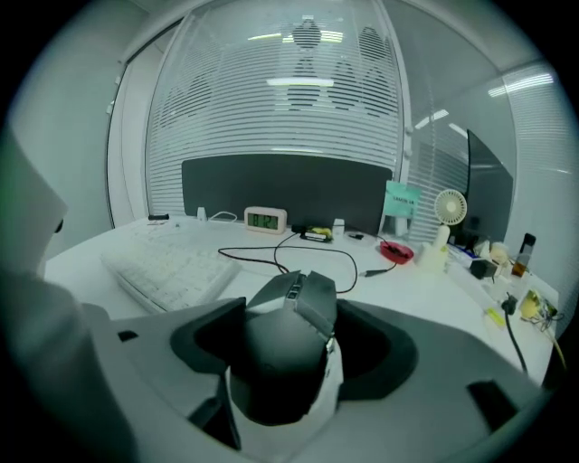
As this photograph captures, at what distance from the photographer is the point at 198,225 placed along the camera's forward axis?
0.453m

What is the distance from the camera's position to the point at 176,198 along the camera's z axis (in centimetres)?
55.6

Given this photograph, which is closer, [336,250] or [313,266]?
[313,266]

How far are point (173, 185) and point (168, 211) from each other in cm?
14.2

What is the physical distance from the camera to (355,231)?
45.7 centimetres

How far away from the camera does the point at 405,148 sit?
363 millimetres

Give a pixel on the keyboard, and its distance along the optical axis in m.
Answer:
(172, 263), 0.182 m

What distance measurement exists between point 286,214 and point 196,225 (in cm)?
33.8

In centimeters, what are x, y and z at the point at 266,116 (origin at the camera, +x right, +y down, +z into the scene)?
(-9.3, -44.5, 42.6)

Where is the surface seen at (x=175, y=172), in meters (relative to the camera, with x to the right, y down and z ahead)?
(-0.561, -0.295, 0.519)

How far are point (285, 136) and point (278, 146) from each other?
0.046 meters

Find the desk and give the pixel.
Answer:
(435, 285)

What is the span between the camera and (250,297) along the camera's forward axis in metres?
0.183

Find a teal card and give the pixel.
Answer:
(397,199)

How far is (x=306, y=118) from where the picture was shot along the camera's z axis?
41.6 cm

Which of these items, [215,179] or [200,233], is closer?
[200,233]

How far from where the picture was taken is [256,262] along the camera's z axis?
27.5 cm

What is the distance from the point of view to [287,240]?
1.283 feet

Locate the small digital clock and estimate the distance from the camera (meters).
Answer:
(268,221), 0.425 meters

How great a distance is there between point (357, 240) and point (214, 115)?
75.8 cm

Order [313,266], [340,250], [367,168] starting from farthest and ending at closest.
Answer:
[367,168]
[340,250]
[313,266]
